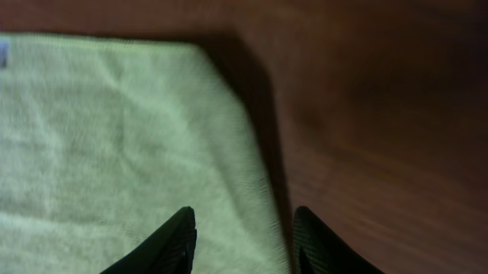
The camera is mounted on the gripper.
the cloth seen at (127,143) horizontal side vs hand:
left
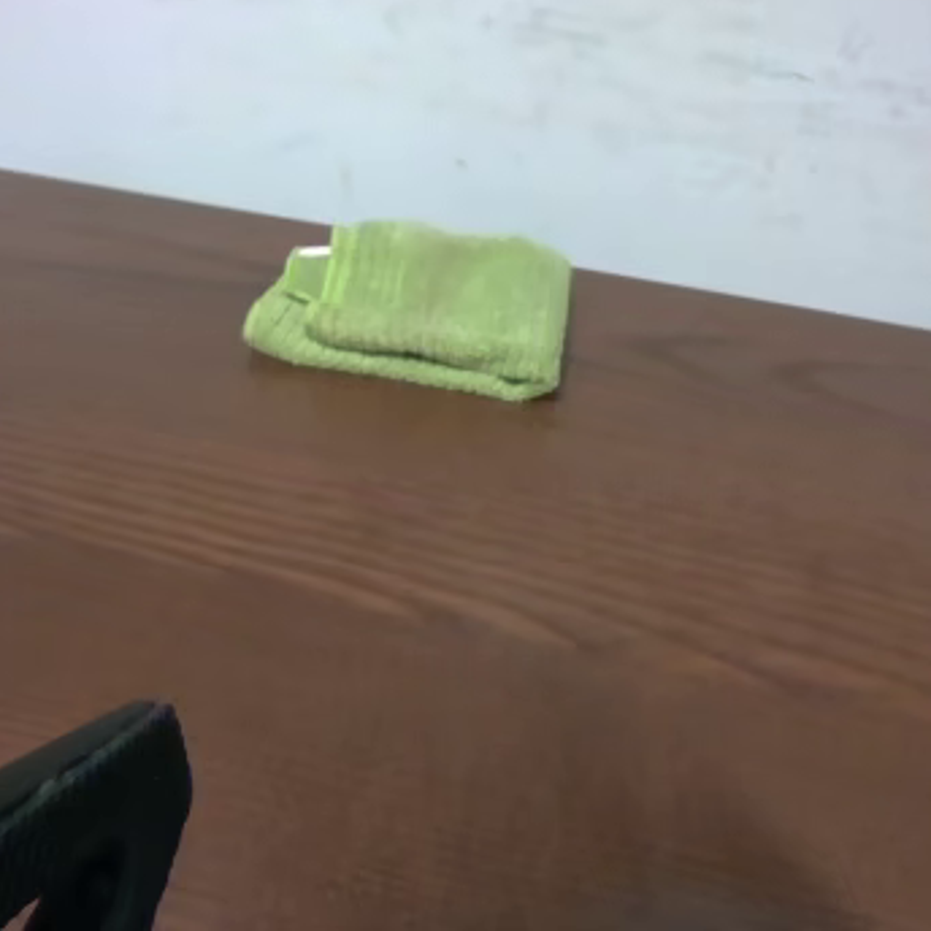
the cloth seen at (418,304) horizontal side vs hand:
left
